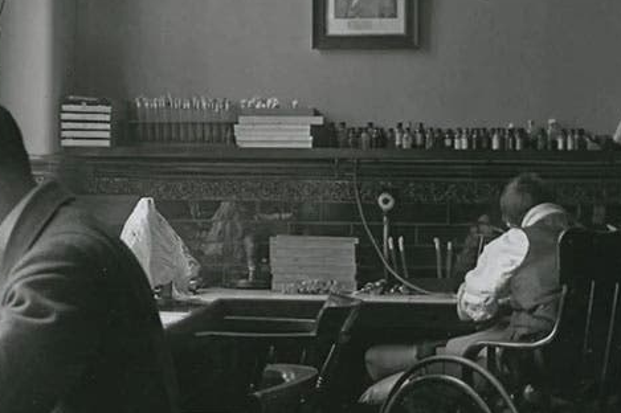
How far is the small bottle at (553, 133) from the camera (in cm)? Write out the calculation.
Opposite edges: (552, 118), (552, 149)
Physical span ≈ 17.6 cm
Span in pixels = 149 − 118 = 31 px
Focal length ≈ 1300 px
Distance = focal length × physical span ÷ span in pixels = 1300 × 17.6 ÷ 31 = 738.1 cm
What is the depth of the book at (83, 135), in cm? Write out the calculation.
Opposite edges: (61, 134), (111, 134)
Physical span ≈ 28.7 cm
Span in pixels = 111 − 61 = 50 px
Distance = focal length × physical span ÷ span in pixels = 1300 × 28.7 ÷ 50 = 746.2 cm
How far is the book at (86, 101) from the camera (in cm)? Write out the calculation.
Opposite edges: (61, 100), (112, 102)
Physical span ≈ 29.1 cm
Span in pixels = √((112 − 61)² + (102 − 100)²) = 51 px
Distance = focal length × physical span ÷ span in pixels = 1300 × 29.1 ÷ 51 = 741.8 cm
